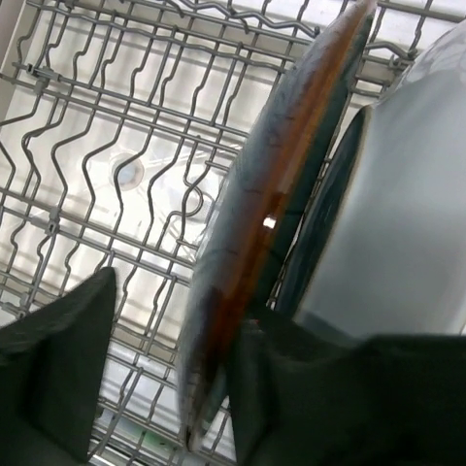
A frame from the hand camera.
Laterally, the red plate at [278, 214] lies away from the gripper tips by 3.1 cm right.
